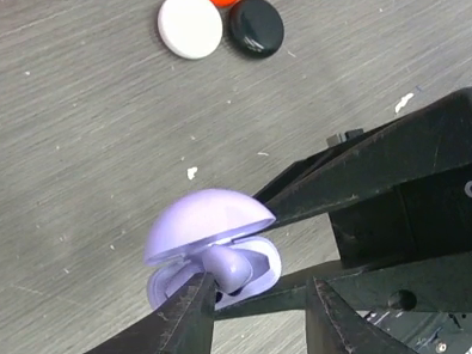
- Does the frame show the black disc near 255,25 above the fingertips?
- Yep
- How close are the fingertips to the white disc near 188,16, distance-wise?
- 27.4 centimetres
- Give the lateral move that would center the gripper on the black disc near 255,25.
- 0.7 centimetres to the left
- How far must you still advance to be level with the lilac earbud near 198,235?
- 1.0 centimetres
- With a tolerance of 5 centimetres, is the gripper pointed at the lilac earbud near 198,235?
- Yep
